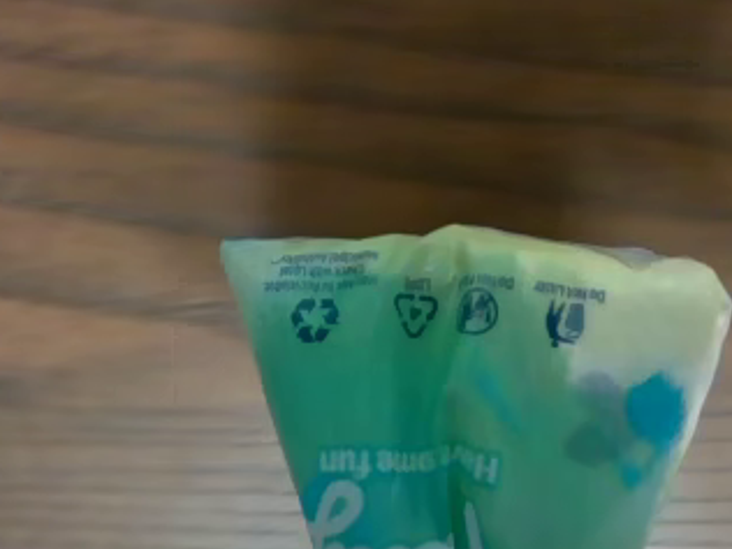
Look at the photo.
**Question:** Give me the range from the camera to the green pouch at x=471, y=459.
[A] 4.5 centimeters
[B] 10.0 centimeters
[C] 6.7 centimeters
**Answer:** C

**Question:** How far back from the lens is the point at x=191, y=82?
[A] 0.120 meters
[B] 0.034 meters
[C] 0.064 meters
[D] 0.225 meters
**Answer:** A

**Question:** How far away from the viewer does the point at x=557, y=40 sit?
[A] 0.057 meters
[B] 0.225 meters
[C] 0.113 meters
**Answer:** C

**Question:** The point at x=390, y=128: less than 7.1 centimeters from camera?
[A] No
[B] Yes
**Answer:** A

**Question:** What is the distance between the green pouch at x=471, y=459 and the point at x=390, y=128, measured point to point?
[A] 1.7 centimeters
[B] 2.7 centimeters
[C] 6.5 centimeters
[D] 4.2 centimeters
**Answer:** C

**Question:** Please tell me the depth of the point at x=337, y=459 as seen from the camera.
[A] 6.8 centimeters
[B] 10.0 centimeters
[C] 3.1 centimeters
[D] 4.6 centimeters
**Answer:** A

